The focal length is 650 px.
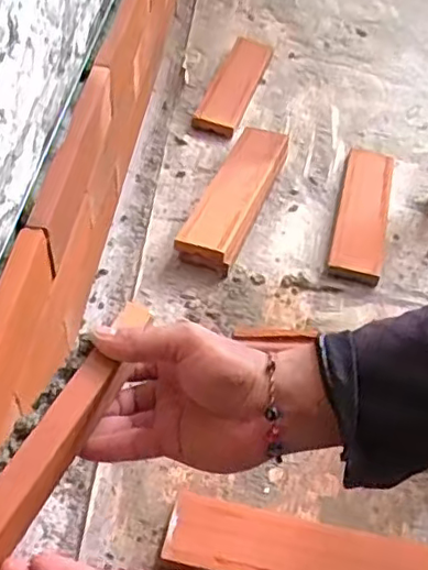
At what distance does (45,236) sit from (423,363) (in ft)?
0.995

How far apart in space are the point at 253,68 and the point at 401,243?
1.199ft

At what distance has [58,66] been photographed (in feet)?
1.912

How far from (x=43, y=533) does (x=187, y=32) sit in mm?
779

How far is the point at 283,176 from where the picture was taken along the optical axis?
82.2 cm

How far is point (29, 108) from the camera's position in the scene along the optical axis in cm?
52.7

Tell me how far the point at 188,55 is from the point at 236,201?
13.87 inches

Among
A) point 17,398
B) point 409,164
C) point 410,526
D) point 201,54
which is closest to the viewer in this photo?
point 17,398

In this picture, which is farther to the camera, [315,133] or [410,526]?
[315,133]

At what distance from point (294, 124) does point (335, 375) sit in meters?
0.604

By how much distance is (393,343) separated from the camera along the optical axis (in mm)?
362

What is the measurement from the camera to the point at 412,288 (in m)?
0.727

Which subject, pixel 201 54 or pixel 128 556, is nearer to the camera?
pixel 128 556

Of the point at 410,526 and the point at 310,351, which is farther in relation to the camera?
the point at 410,526

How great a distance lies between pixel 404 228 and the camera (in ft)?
2.570

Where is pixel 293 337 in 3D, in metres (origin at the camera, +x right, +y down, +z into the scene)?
(0.078, 0.052, 0.639)

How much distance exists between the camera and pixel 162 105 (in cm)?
90.8

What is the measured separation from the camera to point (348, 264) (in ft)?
2.344

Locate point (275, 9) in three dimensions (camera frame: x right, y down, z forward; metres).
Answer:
(0.097, -0.432, 1.050)

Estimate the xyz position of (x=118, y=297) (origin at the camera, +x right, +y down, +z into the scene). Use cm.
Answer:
(-10.3, 1.4, 70.0)

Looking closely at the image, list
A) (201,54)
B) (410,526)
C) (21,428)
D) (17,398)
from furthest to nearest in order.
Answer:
1. (201,54)
2. (410,526)
3. (17,398)
4. (21,428)

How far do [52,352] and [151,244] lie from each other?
212 millimetres

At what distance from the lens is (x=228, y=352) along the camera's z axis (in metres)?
0.372
